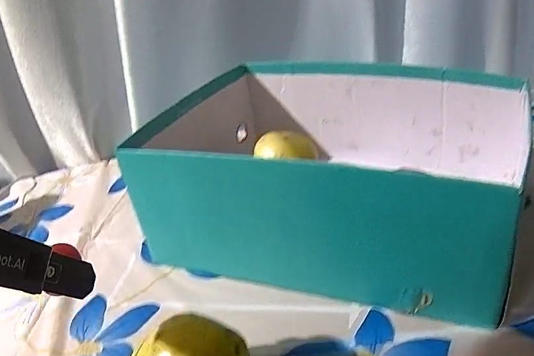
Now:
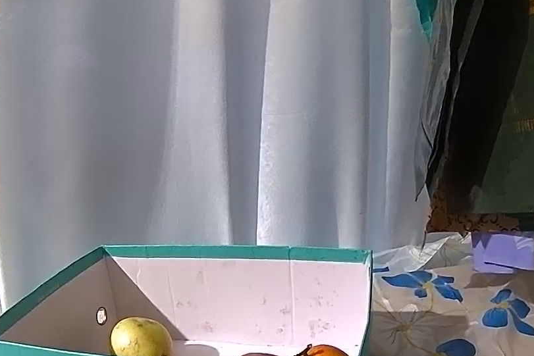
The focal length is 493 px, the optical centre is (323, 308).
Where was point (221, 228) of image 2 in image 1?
[366, 52]
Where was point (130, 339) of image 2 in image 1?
[275, 153]
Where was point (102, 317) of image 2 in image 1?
[242, 134]
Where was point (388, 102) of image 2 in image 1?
out of view
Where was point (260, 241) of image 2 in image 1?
[409, 65]
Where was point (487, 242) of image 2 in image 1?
out of view
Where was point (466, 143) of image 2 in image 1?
out of view
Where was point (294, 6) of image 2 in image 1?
out of view
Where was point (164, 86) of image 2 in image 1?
out of view
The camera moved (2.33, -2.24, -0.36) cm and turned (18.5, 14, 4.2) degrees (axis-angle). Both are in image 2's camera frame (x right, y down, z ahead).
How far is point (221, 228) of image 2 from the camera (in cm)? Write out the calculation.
Match in image 1: (366, 52)
Lens distortion: too large to triangulate
Depth ≈ 61.5 cm
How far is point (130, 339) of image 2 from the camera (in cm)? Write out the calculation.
Match in image 1: (275, 153)
Lens distortion: too large to triangulate
Depth ≈ 42.2 cm
